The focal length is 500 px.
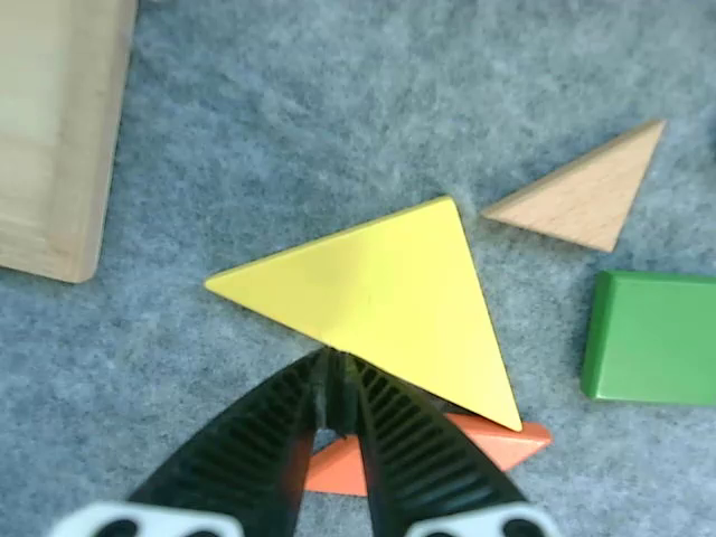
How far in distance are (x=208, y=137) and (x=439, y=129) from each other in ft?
0.195

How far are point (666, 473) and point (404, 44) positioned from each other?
5.76 inches

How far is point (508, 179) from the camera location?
133mm

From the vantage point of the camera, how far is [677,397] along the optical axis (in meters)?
0.138

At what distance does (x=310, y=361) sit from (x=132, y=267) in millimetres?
58

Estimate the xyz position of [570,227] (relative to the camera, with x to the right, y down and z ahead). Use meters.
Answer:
(0.050, -0.010, 0.127)

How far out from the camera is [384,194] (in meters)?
0.134

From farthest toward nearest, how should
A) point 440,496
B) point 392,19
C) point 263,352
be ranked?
point 263,352, point 392,19, point 440,496

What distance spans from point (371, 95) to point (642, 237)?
0.082 metres

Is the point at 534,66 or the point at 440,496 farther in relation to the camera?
the point at 534,66

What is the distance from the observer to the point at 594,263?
0.455 ft

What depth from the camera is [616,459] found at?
0.153 meters

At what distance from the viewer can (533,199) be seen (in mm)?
125

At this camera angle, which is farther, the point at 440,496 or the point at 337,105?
the point at 337,105

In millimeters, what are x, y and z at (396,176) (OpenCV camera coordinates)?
(7, -24, 133)

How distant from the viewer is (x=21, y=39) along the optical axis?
0.123 meters

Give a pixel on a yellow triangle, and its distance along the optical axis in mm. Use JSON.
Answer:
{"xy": [386, 293], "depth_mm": 131}

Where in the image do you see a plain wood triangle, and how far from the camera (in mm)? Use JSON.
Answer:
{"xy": [576, 196], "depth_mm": 125}

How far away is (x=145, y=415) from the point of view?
149 mm
